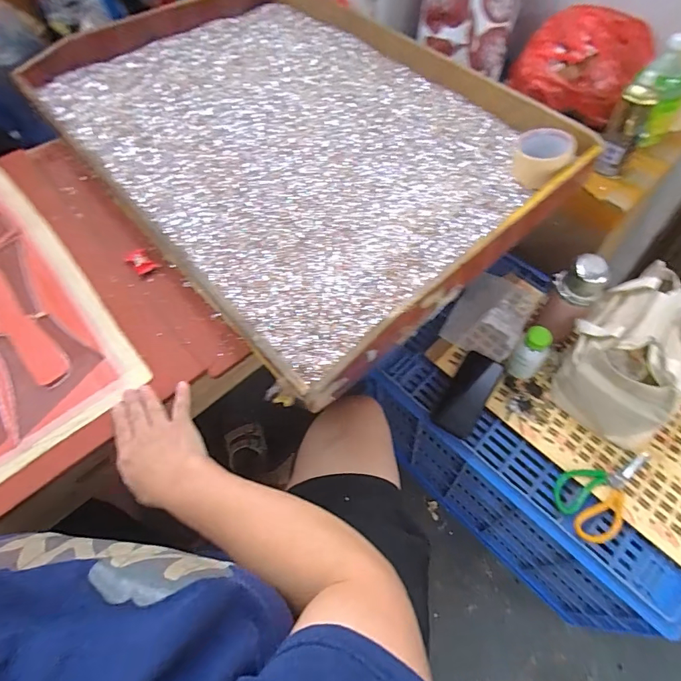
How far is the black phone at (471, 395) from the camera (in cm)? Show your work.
Edge pixels: (487, 357), (446, 432)
Actual size across the view ≈ 16.6 cm
Size in pixels = √((487 − 446)² + (432 − 357)²) = 85 px
Focal length ≈ 420 px
Distance from the camera = focal length × actual size / size in pixels = 420 × 16.6 / 85 = 82.0 cm
